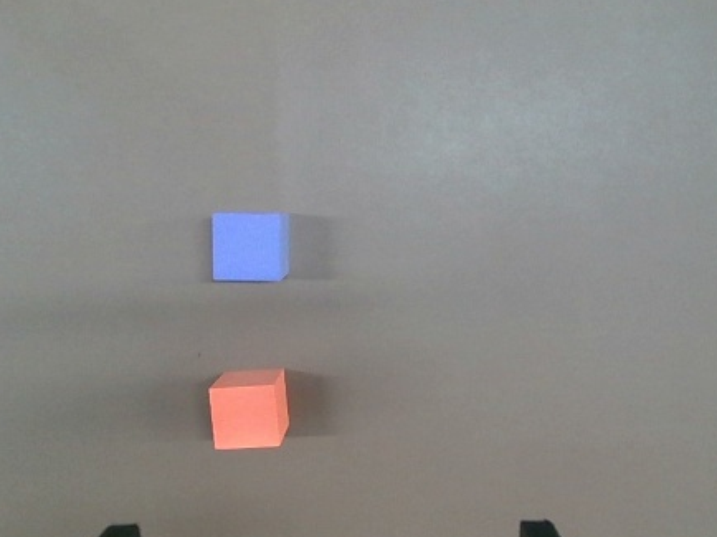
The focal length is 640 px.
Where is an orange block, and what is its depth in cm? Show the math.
Position in the image: (246, 400)
Opposite edges: (247, 370), (251, 446)
Apparent size = sqrt((251 - 247)**2 + (446 - 370)**2) = 76 px
True size ~ 7.3 cm
Distance from the camera = focal length * true size / apparent size = 640 * 7.3 / 76 = 61.5 cm
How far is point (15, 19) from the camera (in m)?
0.600
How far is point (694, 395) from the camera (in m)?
0.644
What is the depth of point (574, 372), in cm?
64.4
